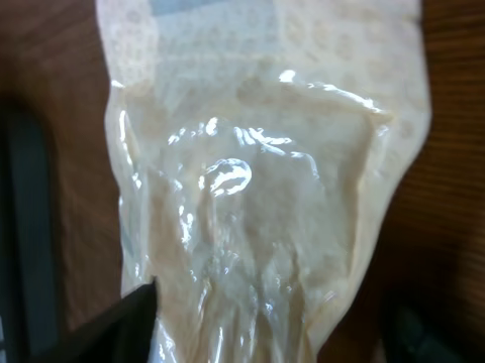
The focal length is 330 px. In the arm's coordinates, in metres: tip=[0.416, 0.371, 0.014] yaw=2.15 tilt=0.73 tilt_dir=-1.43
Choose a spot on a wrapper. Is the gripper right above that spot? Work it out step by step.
Wrapper: at (267, 121)
Going straight down, the gripper lands at: (274, 297)
Gap right in the image ≈ 0.002 m
Gap up in the image ≈ 0.050 m
Image right, in the arm's axes = (cos(yaw), sin(yaw)) = (cos(2.15), sin(2.15)) = (-0.547, 0.837)
Image up, in the arm's axes = (-sin(yaw), cos(yaw)) = (-0.837, -0.547)
Move = gap right × image right + gap up × image up = 0.002 × (-0.547, 0.837) + 0.050 × (-0.837, -0.547) = (-0.043, -0.026) m
Goal = tip + move = (0.416, 0.371) + (-0.043, -0.026) = (0.373, 0.345) m
Length of the move = √((-0.043)² + (-0.026)²) = 0.050 m
Lined up (within 0.02 m)? 0.050 ≥ 0.02, so no
